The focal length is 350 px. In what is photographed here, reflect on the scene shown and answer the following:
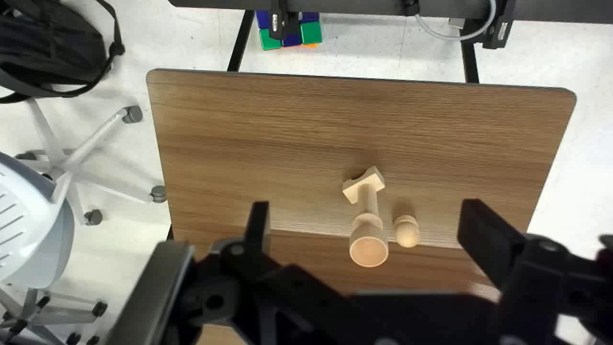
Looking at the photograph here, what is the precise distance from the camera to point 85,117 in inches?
63.94

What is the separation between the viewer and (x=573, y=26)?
111.8 centimetres

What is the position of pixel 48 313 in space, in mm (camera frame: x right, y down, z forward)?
(-1665, 890, 2252)

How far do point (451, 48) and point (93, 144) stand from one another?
1.463 metres

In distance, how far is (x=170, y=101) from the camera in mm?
577

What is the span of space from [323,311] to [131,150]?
181.4 centimetres

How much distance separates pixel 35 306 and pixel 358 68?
242.9cm

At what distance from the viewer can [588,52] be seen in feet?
3.763

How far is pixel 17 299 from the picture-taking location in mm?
2257

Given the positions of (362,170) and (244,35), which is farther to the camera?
(244,35)

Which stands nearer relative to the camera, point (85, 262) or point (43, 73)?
point (43, 73)

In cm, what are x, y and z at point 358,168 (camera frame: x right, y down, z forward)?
(8.3, -1.0, 58.1)

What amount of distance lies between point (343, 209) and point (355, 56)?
2.656ft

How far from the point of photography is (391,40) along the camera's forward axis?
48.03 inches

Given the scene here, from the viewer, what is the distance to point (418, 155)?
21.89 inches

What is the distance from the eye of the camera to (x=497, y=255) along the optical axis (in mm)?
130

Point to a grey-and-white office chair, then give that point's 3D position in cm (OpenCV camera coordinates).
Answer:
(24,211), at (-86.5, 11.2, 107.2)

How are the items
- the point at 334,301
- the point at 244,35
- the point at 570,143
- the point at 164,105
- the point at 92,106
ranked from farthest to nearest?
the point at 92,106 → the point at 570,143 → the point at 244,35 → the point at 164,105 → the point at 334,301
